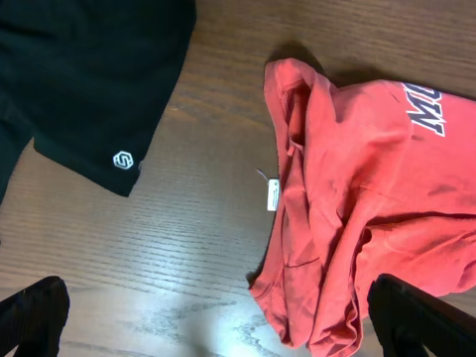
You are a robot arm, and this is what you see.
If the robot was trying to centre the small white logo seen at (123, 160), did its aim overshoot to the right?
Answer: yes
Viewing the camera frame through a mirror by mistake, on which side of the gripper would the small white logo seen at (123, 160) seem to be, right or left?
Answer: right
